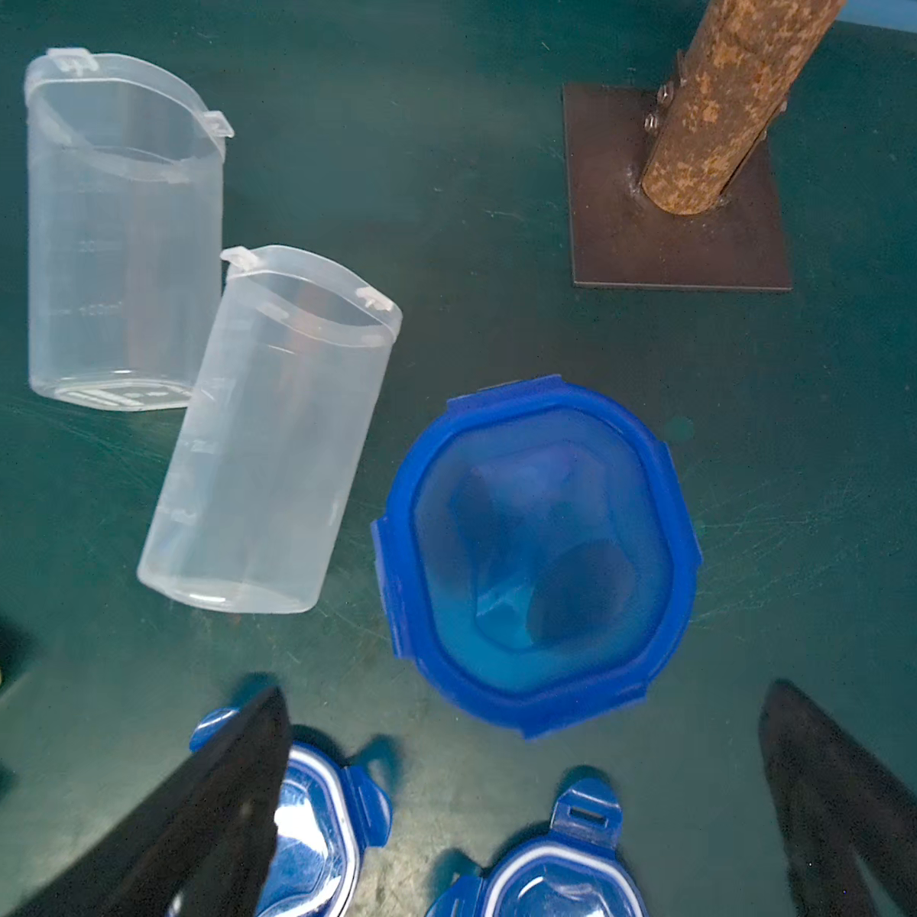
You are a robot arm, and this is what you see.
Sideways and up-down adjustment to point the claw at the blue lid located at (561, 876) in centimeters?
Answer: Right: 2.1 centimeters; down: 20.0 centimeters.
Moving forward 15 centimeters along where it's aimed, does the hand stay short of the blue lid located at (561, 876)?
Answer: No.
